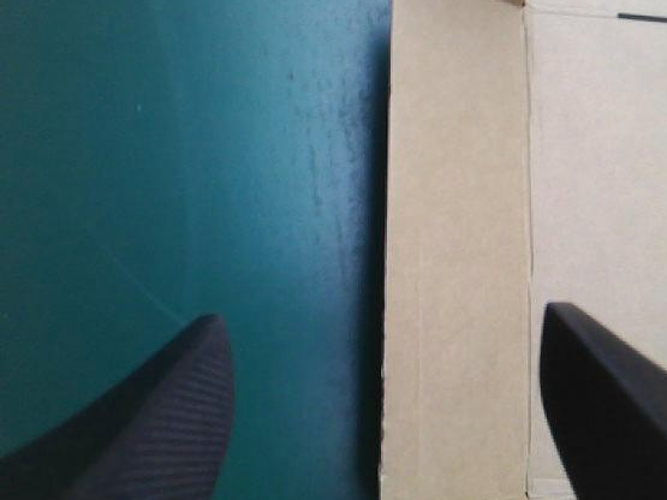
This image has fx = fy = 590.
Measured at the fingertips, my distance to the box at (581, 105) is 28 cm.
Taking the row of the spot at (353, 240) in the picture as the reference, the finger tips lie below it.
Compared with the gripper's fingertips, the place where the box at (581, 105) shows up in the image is higher.
